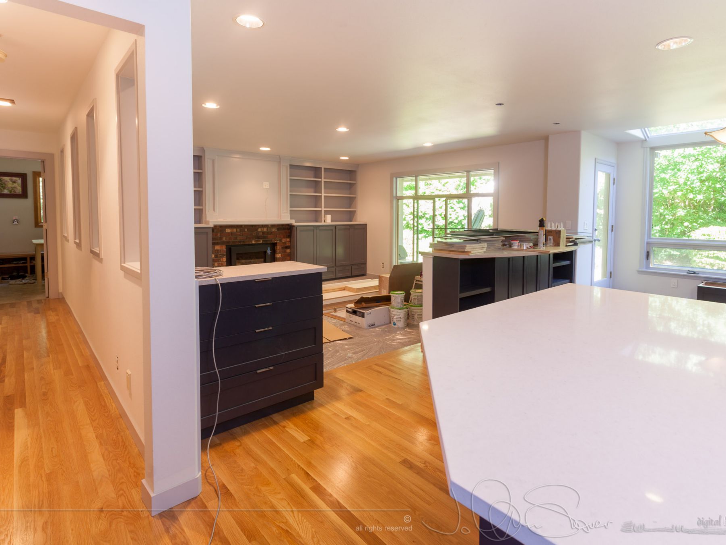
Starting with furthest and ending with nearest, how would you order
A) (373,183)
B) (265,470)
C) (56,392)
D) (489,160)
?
(373,183) > (489,160) > (56,392) > (265,470)

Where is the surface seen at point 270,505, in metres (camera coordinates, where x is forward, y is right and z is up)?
(1.95, -0.40, -1.02)

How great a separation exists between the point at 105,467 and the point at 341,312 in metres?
3.75

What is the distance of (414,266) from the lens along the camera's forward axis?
5.84 m

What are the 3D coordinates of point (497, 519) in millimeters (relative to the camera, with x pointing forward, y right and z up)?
(514, 159, -292)

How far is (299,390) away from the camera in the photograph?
9.46 feet

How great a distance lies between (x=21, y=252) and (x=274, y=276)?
27.8 feet

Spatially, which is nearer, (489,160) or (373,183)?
(489,160)

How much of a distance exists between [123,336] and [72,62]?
2.19 m

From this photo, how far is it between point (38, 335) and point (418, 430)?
4193mm

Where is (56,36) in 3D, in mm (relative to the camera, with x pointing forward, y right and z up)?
(2866, -1931, 1492)

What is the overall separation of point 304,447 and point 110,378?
1627mm

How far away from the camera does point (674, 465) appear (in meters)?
0.58

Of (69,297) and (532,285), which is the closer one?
(532,285)

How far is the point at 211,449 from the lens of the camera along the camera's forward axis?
2.42m

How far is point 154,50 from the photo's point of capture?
175cm

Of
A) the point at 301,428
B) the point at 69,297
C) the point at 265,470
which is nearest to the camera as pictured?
the point at 265,470

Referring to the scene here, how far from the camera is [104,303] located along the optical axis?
10.6 feet

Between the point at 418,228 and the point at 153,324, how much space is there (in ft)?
22.6

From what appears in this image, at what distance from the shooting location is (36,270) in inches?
316

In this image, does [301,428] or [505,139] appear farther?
[505,139]

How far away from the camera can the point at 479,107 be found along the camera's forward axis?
4510 mm

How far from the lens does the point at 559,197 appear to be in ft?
19.4
